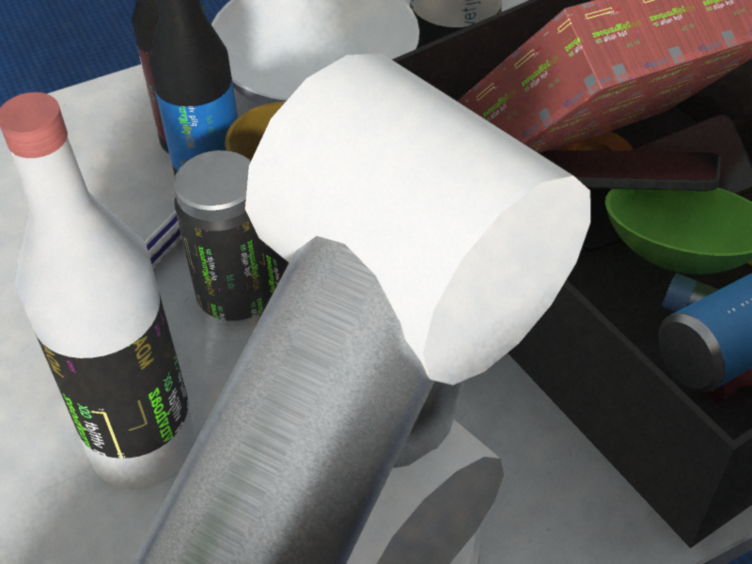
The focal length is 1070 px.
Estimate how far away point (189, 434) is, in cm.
73.0
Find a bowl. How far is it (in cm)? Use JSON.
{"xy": [684, 227], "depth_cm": 78.8}
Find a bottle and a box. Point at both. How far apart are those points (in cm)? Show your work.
Bottle: at (96, 309), depth: about 58.7 cm
Box: at (611, 67), depth: about 69.7 cm
Difference across the image: about 34.5 cm
Depth difference = 69.7 - 58.7 = 11.0 cm
Total distance = sqrt(difference across the image^2 + depth difference^2) = sqrt(34.5^2 + 11.0^2) = 36.2 cm
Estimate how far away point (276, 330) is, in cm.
45.2
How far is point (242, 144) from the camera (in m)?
0.828
